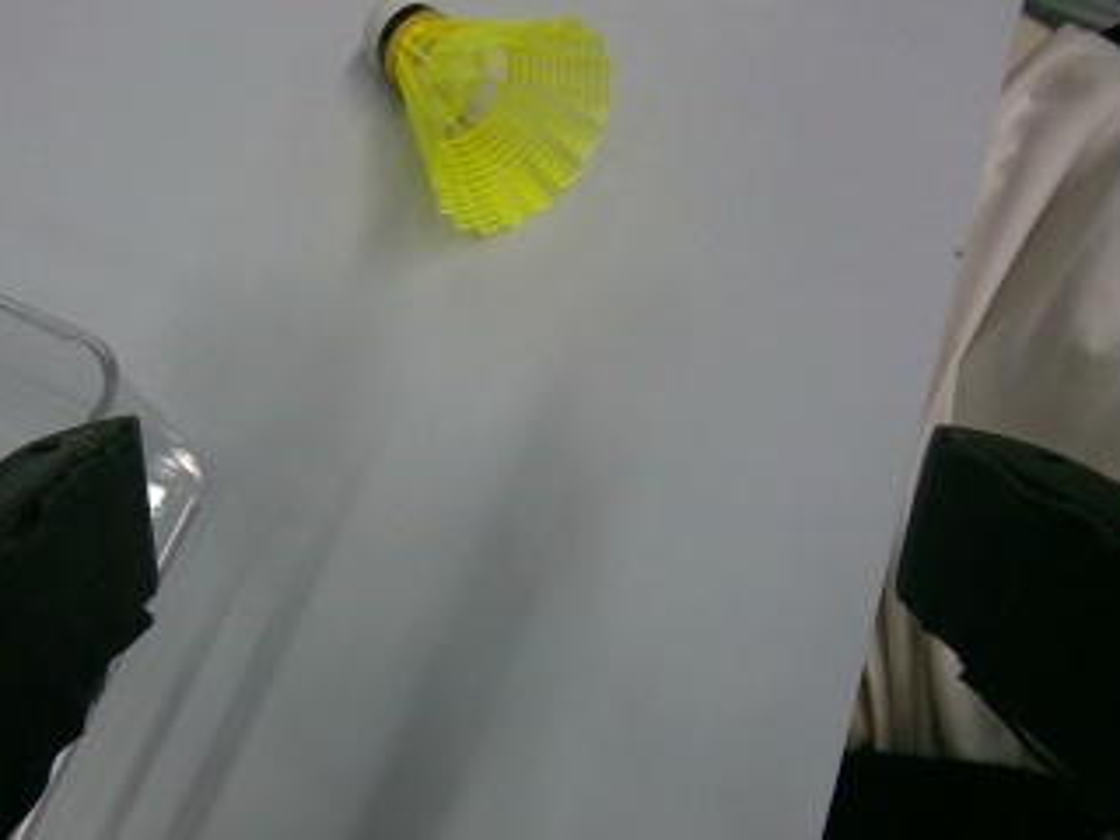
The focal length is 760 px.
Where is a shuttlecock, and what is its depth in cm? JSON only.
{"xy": [502, 113], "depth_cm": 24.6}
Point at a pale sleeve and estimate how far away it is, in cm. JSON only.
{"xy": [1079, 316], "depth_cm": 23.5}
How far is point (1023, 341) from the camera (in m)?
0.25
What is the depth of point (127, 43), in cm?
26.0
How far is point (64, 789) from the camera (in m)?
0.19
